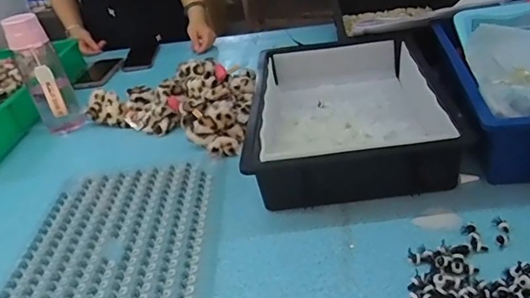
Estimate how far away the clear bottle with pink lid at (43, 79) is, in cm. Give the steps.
Endpoints: (14, 15), (70, 131)
True size ≈ 25.0 cm
Size in pixels = sqrt((70 - 14)^2 + (131 - 15)^2) = 129 px
Focal length ≈ 460 px
Depth = focal length * true size / size in pixels = 460 * 25.0 / 129 = 89.1 cm
